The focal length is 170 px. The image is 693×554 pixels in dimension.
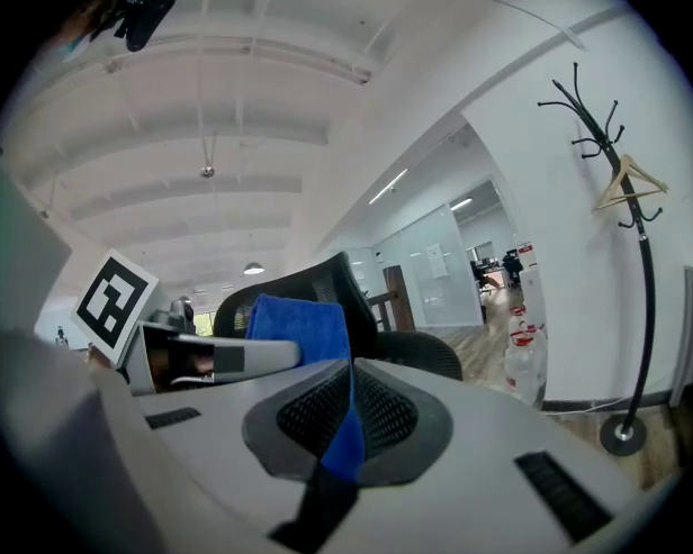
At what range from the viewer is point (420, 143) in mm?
1127

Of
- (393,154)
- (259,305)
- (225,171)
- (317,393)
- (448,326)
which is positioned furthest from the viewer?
(448,326)

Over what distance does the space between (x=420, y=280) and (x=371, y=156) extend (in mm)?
2792

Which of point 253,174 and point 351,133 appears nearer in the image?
point 351,133

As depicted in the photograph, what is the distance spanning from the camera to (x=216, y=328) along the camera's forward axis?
0.30 m

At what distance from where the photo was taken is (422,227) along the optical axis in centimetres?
331.8

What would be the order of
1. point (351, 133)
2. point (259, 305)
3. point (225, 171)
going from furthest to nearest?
point (225, 171) > point (351, 133) > point (259, 305)

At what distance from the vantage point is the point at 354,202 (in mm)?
1955

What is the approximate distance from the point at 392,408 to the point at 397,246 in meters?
4.19

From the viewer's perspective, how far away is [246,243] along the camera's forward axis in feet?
15.24

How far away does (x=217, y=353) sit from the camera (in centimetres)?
9.7

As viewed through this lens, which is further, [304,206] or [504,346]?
[304,206]

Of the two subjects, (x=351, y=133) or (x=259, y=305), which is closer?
(x=259, y=305)

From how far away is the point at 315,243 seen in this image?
10.570ft

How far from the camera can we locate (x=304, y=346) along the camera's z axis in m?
0.15

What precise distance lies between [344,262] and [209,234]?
5.08m

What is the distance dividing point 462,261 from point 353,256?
8.751 ft

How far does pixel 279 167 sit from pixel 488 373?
432.8cm

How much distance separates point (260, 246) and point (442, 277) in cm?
514.5

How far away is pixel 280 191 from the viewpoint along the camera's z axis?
3.27 m

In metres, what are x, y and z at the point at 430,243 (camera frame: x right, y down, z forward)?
(1.713, -0.695, 3.229)

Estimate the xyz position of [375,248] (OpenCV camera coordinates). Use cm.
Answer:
(80.6, -79.3, 470.1)

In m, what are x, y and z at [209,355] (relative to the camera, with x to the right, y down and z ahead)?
(-0.096, 0.055, 0.095)
